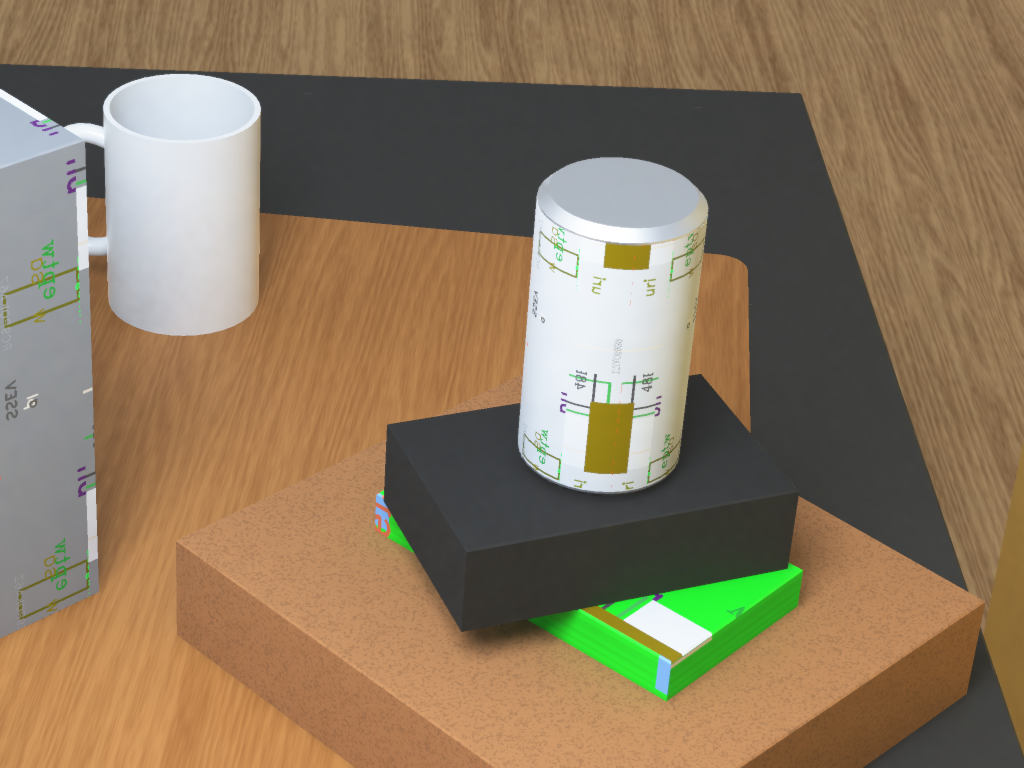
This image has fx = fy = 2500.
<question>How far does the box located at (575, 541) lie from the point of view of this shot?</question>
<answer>98 cm</answer>
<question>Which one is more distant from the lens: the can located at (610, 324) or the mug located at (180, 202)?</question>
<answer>The mug</answer>
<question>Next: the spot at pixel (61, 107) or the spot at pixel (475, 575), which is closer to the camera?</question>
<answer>The spot at pixel (475, 575)</answer>
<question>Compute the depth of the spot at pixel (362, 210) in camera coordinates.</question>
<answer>142 cm</answer>
